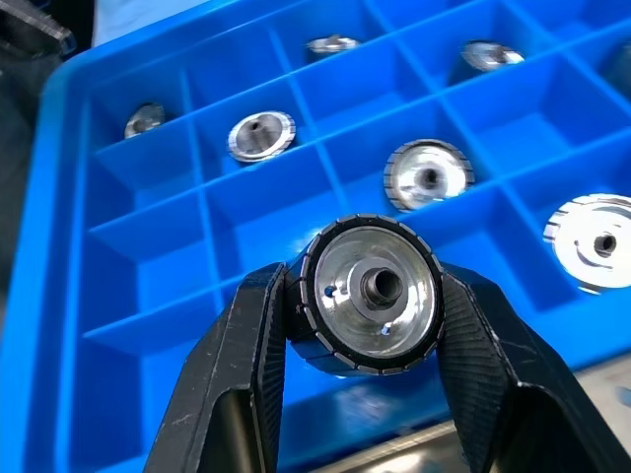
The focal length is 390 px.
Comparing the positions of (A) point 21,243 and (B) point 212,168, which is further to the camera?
(B) point 212,168

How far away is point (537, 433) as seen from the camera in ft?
0.20

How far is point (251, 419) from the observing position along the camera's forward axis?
63mm

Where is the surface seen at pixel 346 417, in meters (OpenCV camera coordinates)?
(0.009, 0.044, 0.096)

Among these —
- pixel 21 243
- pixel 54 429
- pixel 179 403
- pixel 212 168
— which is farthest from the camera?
pixel 212 168

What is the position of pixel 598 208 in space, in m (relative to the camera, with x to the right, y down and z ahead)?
(0.102, -0.012, 0.134)

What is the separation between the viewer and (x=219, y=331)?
0.234 ft

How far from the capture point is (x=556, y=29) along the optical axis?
0.20 m

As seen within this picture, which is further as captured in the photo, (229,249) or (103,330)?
(229,249)

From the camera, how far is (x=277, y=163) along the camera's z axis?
0.17 meters

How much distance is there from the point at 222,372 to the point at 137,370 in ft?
0.36

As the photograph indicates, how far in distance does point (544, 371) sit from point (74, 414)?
0.13 m

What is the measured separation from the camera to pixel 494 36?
188 mm

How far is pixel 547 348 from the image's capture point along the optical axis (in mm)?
66

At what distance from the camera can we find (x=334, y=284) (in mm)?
91

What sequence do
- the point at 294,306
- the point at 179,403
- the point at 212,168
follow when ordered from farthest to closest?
1. the point at 212,168
2. the point at 294,306
3. the point at 179,403

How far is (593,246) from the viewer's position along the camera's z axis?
0.13 meters

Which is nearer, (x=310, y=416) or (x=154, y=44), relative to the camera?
(x=310, y=416)

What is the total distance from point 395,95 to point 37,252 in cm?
17.7

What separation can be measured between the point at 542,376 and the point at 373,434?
0.05m

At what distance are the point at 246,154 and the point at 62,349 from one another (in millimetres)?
109

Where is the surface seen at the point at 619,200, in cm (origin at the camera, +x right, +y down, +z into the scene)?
(10.9, -1.5, 13.4)

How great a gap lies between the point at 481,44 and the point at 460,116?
0.128 feet
